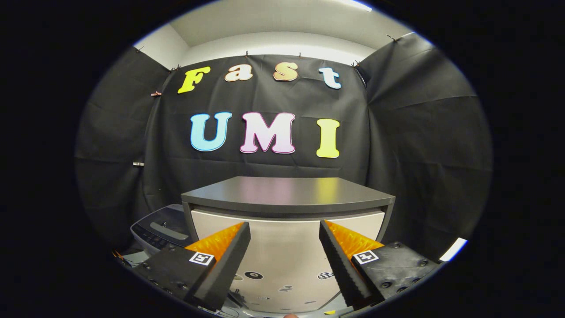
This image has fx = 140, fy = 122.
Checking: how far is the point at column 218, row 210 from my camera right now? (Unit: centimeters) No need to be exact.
I'd estimate 22 centimeters.

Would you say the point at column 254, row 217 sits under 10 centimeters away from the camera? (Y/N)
N

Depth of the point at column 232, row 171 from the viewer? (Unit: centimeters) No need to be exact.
89 centimeters.

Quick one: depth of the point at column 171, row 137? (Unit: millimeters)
Roughly 824 millimeters from the viewpoint.

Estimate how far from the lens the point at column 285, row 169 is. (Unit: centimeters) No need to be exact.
Approximately 93 centimeters.

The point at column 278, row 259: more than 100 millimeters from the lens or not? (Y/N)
Y

